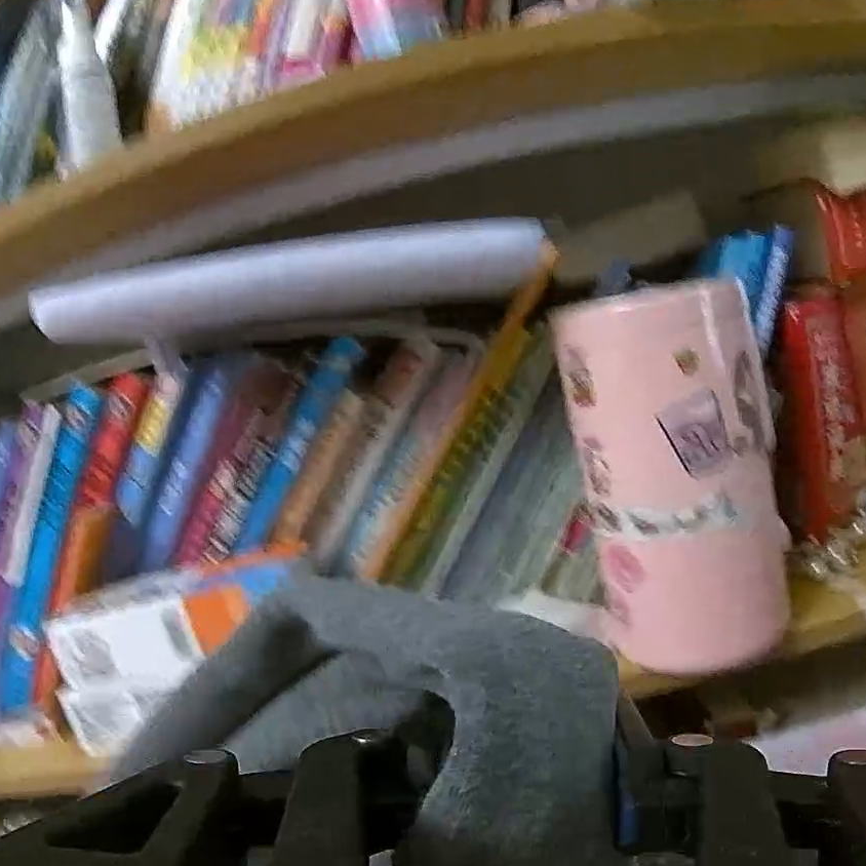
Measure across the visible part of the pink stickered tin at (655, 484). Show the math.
Actual span: about 8.3 cm
Edge pixels: (584, 497), (771, 465)
Span in the image = sqrt((771 - 584)^2 + (497 - 465)^2) = 190 px
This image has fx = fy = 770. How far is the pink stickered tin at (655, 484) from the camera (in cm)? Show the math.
Distance from the camera = focal length * actual span / span in the image = 770 * 8.3 / 190 = 33.6 cm
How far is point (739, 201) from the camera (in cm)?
44.8
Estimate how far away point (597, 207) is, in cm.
43.4
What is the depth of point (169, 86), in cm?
33.4
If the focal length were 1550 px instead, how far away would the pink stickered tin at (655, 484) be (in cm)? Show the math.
Distance from the camera = focal length * actual span / span in the image = 1550 * 8.3 / 190 = 67.7 cm
